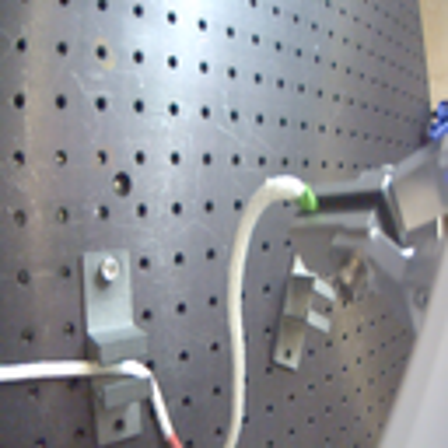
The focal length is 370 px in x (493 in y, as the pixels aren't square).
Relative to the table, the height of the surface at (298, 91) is 0 cm.
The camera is 21 cm above the table.
